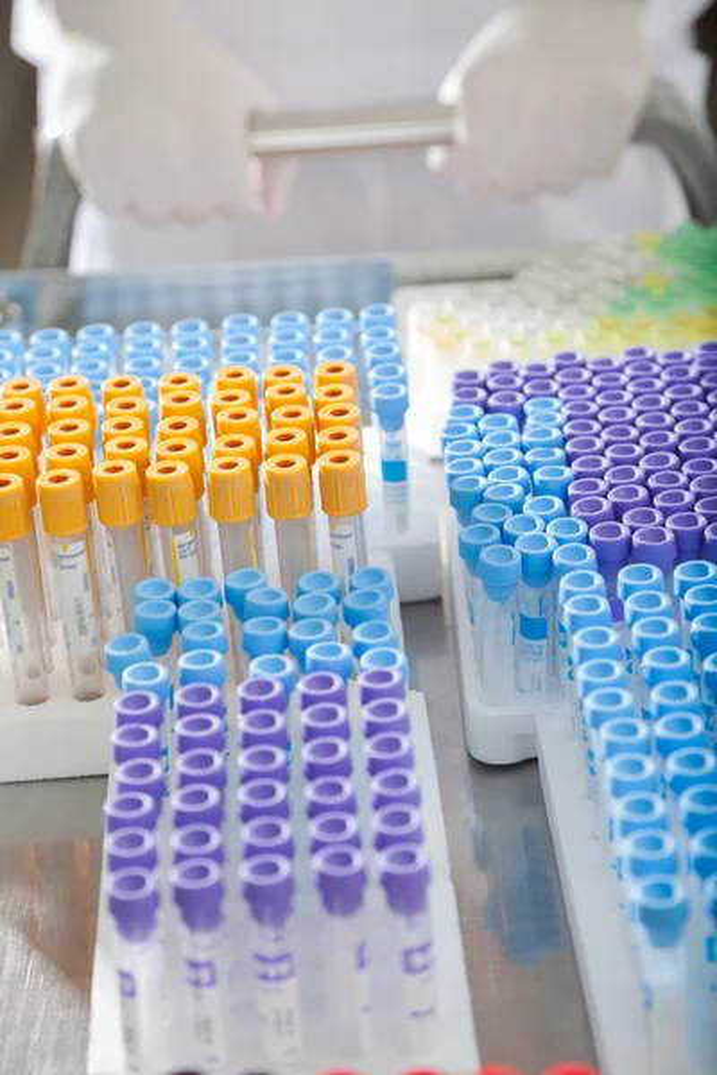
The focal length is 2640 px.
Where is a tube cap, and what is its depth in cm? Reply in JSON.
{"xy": [117, 493], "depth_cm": 89.0}
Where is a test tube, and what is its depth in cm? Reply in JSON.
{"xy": [72, 577], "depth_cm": 88.7}
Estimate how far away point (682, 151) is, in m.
1.13
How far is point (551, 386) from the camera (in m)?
1.01
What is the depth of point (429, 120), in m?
1.08
